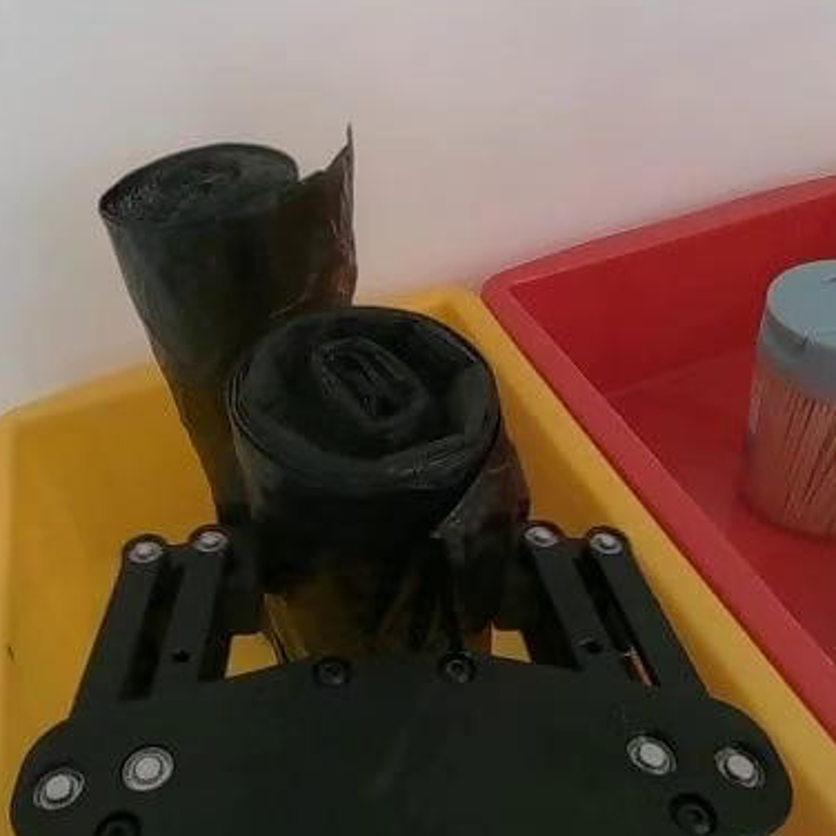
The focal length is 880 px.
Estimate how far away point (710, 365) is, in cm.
39.0
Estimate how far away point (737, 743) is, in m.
0.107
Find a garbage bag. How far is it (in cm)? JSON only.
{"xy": [232, 245], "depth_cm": 19.8}
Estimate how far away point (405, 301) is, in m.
0.348
